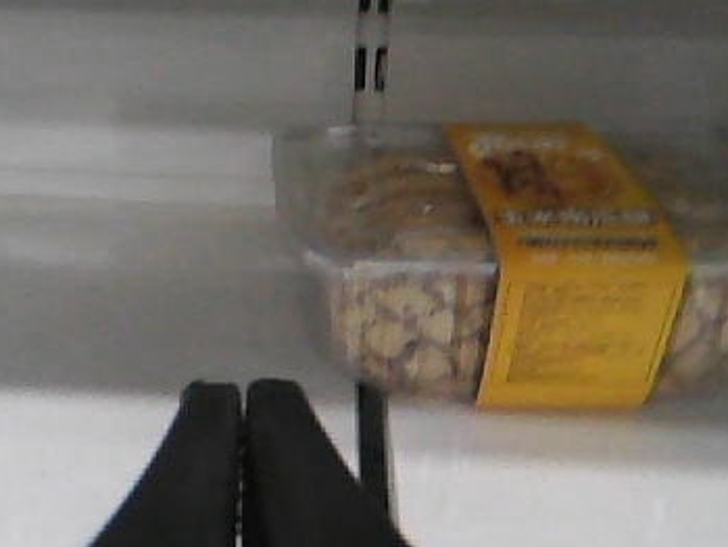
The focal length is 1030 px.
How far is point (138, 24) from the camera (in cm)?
61.6
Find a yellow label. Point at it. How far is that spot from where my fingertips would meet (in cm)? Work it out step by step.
Where the fingertips would meet: at (241, 454), depth ≈ 12.0 cm
Yellow label: at (557, 262), depth ≈ 40.9 cm
Ahead = object depth - fingertip depth = 40.9 - 12.0 = 28.9 cm
Right of the fingertips ≈ 12.5 cm
Down from the fingertips ≈ -0.4 cm
Total distance = sqrt(ahead^2 + right^2 + down^2) = sqrt(28.9^2 + 12.5^2 + (-0.4)^2) = 31.5 cm
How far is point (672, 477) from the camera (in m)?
0.428
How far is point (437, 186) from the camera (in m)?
0.477
